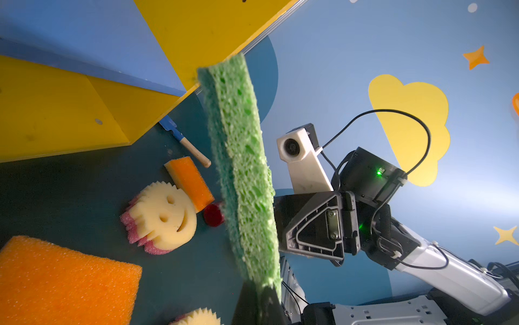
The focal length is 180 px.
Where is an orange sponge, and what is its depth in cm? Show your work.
Location: (181, 167)
Opposite edges: (176, 159), (204, 207)
Size in the image = √((204 - 176)² + (207 - 159)²) = 56 px
True size ≈ 11.2 cm
Distance from the camera = focal length × true size / size in the image = 180 × 11.2 / 56 = 36.0 cm
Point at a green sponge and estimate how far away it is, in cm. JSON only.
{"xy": [233, 116], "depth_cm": 6.9}
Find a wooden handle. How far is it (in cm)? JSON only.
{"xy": [184, 141], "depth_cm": 44.3}
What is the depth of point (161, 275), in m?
0.266
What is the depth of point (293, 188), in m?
0.233
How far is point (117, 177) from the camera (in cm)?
27.3
